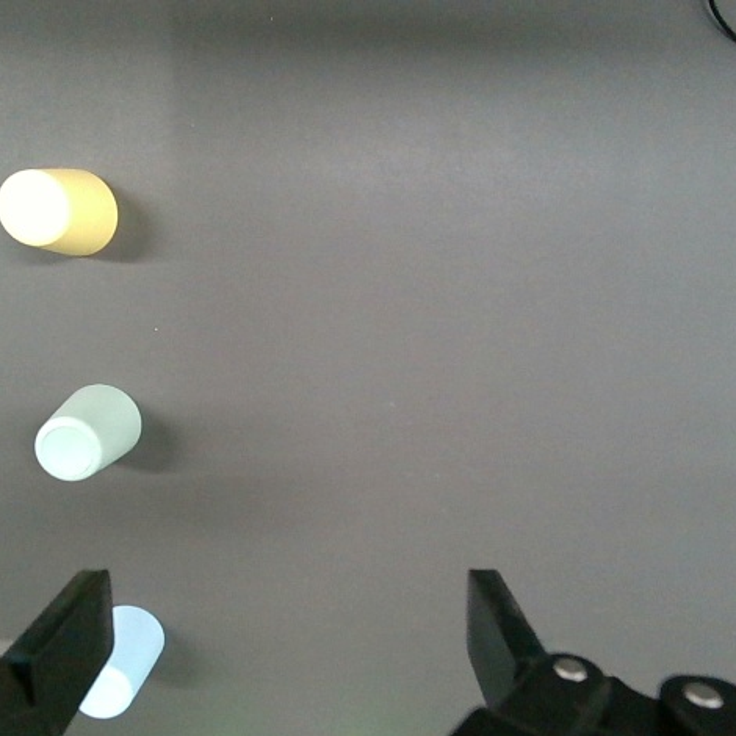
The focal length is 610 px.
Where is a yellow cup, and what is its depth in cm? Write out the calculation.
Location: (54, 210)
Opposite edges: (57, 169), (57, 251)
Apparent size = 251 − 169 = 82 px
Physical size ≈ 6.3 cm
Depth = focal length × physical size ÷ apparent size = 610 × 6.3 ÷ 82 = 46.9 cm
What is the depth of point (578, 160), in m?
0.54
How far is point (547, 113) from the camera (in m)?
0.53
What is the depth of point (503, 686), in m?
0.12
